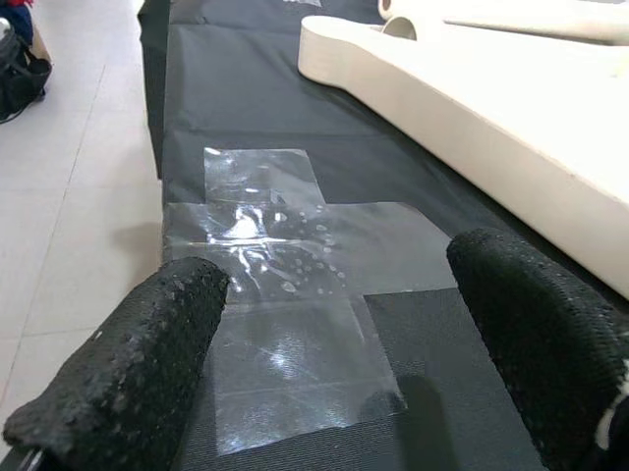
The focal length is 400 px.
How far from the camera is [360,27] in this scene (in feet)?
1.06

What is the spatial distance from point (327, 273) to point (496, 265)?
0.313 feet

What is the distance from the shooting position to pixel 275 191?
210mm

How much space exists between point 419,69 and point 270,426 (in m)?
0.23

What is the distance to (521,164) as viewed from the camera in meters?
0.21

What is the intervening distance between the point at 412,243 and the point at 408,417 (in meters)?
0.09

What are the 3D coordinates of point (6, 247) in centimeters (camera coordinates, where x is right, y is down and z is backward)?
(-75.2, 3.0, -94.8)

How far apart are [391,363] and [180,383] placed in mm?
89

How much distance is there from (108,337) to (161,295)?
13 mm

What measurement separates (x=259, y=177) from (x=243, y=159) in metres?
0.02

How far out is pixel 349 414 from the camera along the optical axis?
0.13 metres

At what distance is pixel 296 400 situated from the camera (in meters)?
0.13

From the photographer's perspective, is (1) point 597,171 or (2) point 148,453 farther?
(1) point 597,171

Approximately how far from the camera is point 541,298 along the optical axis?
70mm

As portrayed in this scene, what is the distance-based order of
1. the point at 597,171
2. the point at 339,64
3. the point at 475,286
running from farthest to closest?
the point at 339,64 → the point at 597,171 → the point at 475,286

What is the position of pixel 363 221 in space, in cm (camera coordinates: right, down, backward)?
(2.2, -0.7, -20.3)

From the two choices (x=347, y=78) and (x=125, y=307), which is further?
(x=347, y=78)

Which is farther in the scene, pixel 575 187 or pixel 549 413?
pixel 575 187

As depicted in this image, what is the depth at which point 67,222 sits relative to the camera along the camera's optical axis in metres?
1.04

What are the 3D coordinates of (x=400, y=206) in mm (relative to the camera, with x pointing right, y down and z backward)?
(44, -16, -220)

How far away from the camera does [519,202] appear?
21.4 cm

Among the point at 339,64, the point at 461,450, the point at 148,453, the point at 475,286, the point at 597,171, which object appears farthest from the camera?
the point at 339,64

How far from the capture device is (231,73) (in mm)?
315
